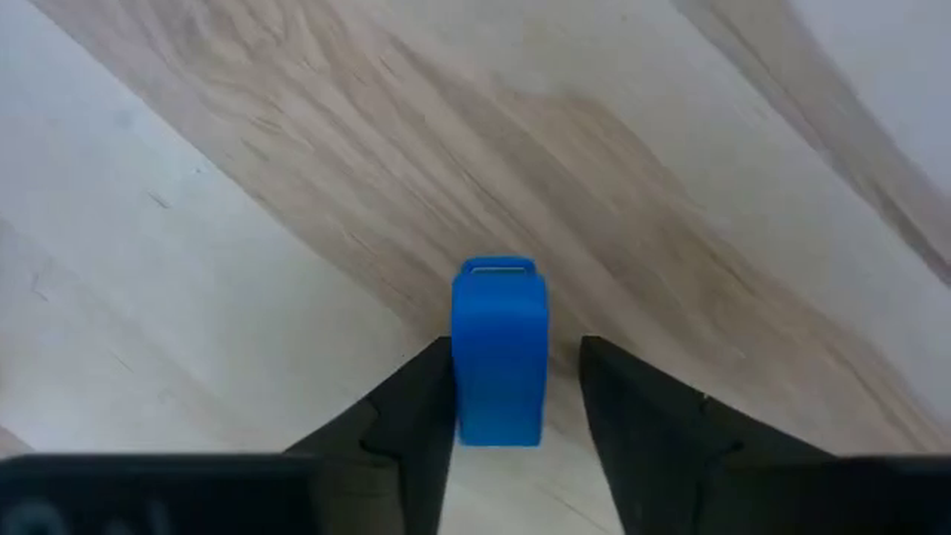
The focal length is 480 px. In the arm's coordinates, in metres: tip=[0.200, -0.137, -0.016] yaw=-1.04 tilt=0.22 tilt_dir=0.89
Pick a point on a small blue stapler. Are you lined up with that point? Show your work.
Small blue stapler: at (500, 349)
Spot straight below the gripper: (523, 356)
Offset right in the picture ≈ -0.005 m
Offset up in the picture ≈ 0.007 m
Picture right, in the arm's axes = (cos(yaw), sin(yaw)) = (cos(-1.04), sin(-1.04)) = (0.506, -0.862)
Picture up, in the arm's axes = (-sin(yaw), cos(yaw)) = (0.862, 0.506)
Move = offset right · picture right + offset up · picture up = -0.005 · (0.506, -0.862) + 0.007 · (0.862, 0.506) = (0.004, 0.008) m
Target = tip + move = (0.200, -0.137) + (0.004, 0.008) = (0.204, -0.129) m
Distance to move = √(0.004² + 0.008²) = 0.009 m
Lined up (within 0.02 m)? 0.009 < 0.02, so yes
